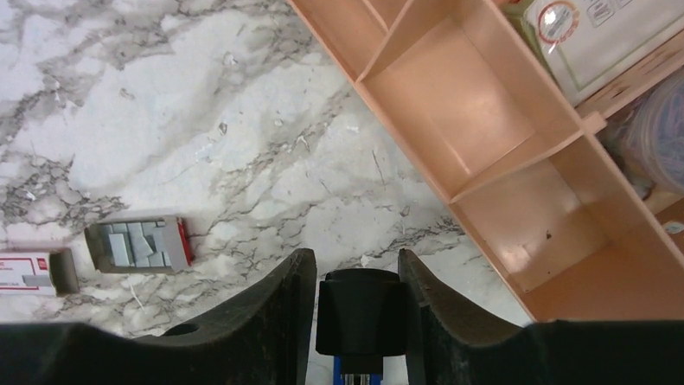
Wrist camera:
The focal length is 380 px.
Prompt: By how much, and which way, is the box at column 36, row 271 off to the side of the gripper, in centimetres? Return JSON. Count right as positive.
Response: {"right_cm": -25.8}

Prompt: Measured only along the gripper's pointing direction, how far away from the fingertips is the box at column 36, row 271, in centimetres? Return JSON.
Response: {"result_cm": 7.1}

